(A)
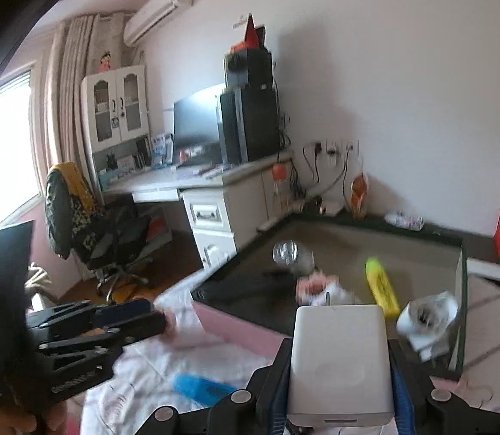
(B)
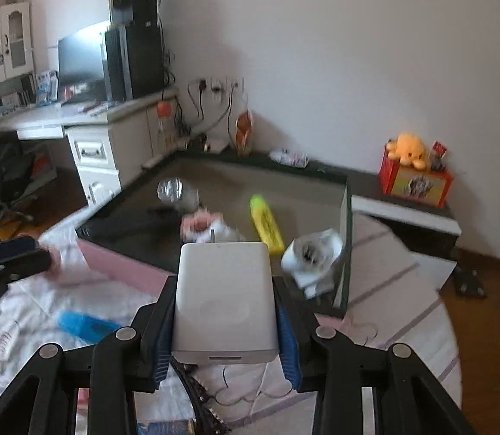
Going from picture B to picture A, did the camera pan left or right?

left

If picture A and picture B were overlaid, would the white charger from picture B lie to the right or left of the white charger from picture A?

left

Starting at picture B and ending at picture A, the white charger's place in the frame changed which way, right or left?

right

